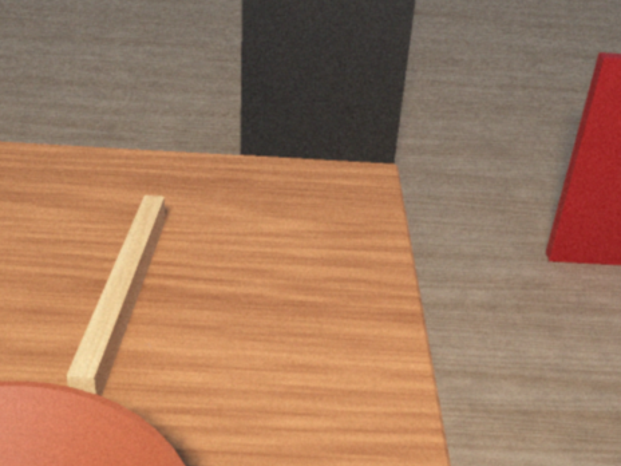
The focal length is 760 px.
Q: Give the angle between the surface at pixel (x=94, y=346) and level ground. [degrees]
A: 0 deg
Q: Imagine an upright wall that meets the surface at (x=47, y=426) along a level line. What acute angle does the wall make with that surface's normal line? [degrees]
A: 50 deg
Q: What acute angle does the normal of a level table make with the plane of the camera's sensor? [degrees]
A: 33 deg
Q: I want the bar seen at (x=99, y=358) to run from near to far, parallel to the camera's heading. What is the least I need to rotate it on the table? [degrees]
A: 0 deg
